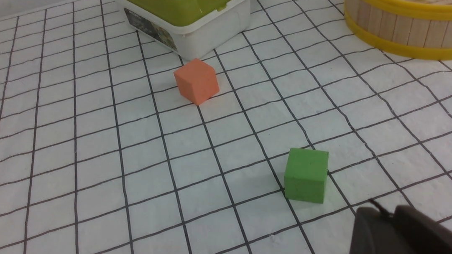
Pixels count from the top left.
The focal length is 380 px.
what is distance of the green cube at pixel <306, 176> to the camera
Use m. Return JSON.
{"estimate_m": 0.322}
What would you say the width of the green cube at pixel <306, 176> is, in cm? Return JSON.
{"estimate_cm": 3.6}
